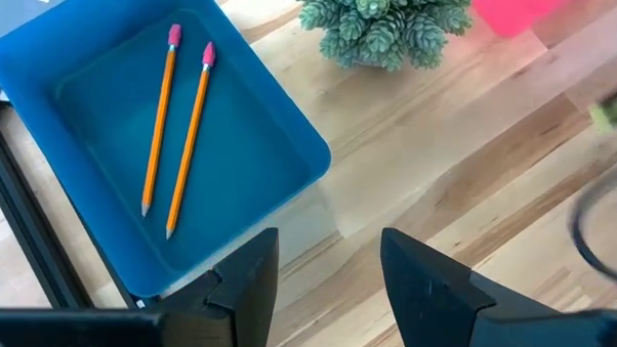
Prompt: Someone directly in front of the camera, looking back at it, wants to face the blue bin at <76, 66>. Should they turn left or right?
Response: right

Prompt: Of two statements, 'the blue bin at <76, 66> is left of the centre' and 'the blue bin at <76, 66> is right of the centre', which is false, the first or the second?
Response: the second

